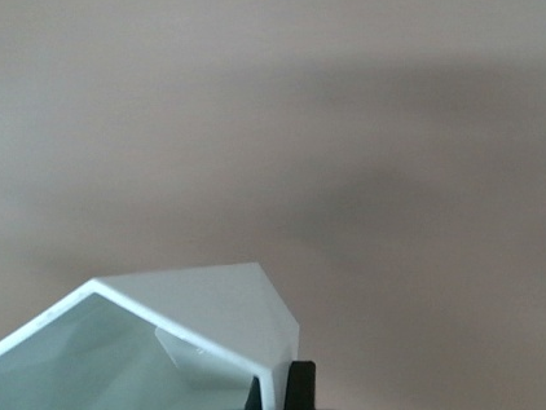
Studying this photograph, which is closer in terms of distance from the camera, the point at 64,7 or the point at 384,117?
the point at 384,117

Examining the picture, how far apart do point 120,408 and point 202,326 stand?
67 mm

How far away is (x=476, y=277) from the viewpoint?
1.125ft

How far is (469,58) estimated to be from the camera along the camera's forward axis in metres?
0.310

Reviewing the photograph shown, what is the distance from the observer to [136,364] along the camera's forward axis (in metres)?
0.196

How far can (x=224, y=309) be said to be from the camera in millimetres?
163

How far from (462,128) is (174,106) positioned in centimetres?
25.9

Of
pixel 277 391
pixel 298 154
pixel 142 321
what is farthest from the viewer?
pixel 298 154

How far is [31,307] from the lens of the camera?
2.304ft

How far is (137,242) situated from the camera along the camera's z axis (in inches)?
21.25

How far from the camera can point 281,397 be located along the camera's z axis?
13.5cm

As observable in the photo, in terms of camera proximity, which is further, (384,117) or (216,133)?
(216,133)

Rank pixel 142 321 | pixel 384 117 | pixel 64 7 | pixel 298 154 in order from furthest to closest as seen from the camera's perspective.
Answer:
1. pixel 64 7
2. pixel 298 154
3. pixel 384 117
4. pixel 142 321

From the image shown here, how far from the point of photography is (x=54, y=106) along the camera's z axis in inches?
21.98

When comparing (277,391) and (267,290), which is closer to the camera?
(277,391)

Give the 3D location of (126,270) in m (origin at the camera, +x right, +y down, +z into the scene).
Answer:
(-0.159, 0.072, 0.563)

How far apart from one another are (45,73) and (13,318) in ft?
1.238

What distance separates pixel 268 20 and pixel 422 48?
0.409 feet

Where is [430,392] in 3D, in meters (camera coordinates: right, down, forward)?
(0.125, 0.150, 0.388)

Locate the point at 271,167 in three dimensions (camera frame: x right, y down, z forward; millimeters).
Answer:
(-1, -31, 420)

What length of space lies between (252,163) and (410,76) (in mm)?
155

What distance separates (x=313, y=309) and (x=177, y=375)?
23.8 cm

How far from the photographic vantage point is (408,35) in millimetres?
328
